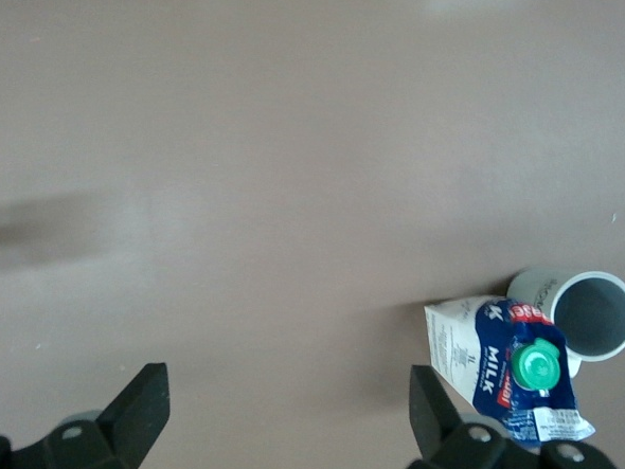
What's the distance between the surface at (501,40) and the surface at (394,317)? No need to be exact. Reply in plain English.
The segment joining the surface at (501,40) and the surface at (394,317) has a length of 35cm.
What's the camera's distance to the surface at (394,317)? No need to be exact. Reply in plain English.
From the viewpoint of this photo, the surface at (394,317) is 48cm away.
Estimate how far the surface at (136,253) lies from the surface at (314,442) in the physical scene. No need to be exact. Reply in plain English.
The Euclidean distance from the surface at (314,442) to the surface at (136,253) measures 30cm.
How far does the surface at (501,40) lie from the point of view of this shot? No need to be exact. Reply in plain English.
The range from the camera to the surface at (501,40) is 48cm.
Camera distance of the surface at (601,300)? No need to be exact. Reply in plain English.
The distance from the camera to the surface at (601,300) is 42cm.
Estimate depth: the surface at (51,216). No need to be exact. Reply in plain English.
The range from the camera to the surface at (51,216) is 47cm.
